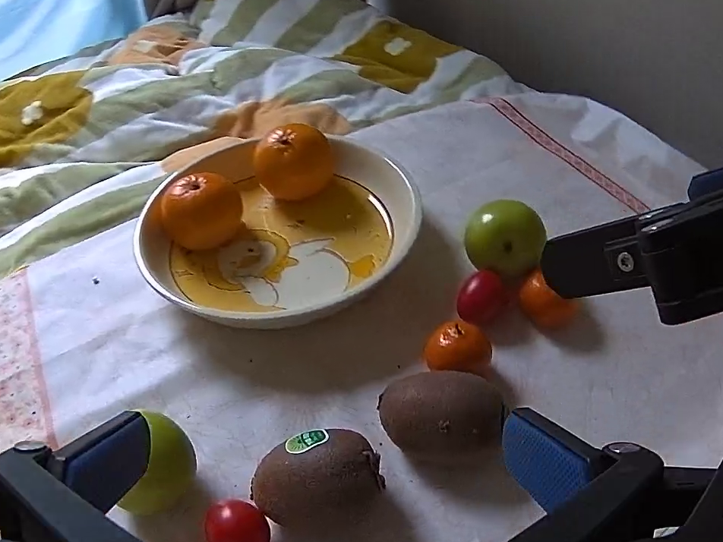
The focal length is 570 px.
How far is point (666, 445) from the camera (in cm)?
27.1
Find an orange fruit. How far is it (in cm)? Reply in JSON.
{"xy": [295, 156], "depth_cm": 40.4}
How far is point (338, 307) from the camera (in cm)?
33.8
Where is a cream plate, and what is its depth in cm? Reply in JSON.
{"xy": [303, 259], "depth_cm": 39.1}
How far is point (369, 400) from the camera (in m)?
0.316
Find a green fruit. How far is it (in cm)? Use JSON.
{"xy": [506, 231], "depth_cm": 34.1}
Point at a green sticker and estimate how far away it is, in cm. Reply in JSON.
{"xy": [316, 437], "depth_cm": 26.2}
